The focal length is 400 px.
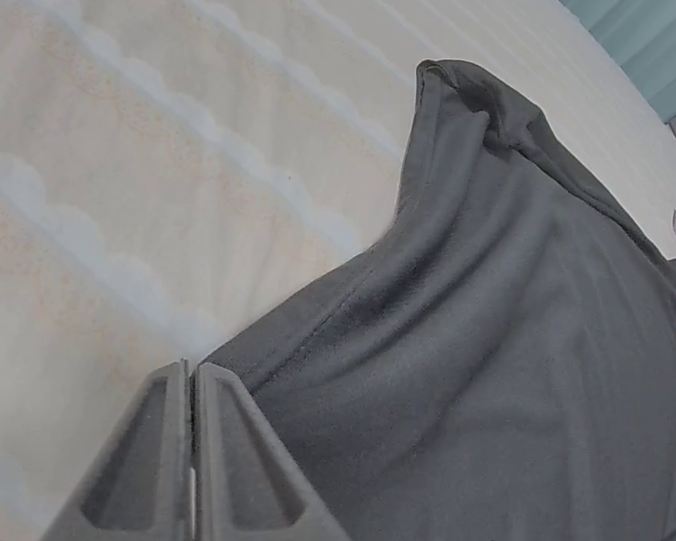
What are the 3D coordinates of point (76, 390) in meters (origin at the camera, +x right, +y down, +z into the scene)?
(-0.076, 0.041, 0.107)

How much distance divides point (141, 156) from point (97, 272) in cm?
5.1

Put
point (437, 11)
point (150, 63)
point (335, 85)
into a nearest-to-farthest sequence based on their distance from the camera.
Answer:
point (150, 63), point (335, 85), point (437, 11)

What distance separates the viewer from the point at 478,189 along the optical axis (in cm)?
23.0

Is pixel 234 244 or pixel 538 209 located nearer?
pixel 234 244

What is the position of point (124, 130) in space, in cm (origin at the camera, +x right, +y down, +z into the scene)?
(-8.3, -5.4, 13.6)

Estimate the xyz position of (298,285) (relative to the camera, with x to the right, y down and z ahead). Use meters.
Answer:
(-0.015, 0.006, 0.164)

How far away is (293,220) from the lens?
172 millimetres

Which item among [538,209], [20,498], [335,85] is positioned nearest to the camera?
[20,498]

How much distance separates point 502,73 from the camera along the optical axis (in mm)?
379

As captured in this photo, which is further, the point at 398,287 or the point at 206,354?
the point at 398,287

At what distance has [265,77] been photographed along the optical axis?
190mm

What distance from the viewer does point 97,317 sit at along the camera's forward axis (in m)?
0.115

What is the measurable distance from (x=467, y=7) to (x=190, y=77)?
1.334 feet

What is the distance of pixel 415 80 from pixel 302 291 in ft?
0.645

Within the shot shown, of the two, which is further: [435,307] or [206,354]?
[435,307]

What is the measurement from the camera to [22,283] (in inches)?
4.02

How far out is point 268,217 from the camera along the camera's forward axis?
6.48 inches

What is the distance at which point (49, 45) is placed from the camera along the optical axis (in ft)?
0.401

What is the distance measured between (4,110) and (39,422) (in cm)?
11.5

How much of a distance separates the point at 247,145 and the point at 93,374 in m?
0.114

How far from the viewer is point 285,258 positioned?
164 mm

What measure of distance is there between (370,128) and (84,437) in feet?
0.658
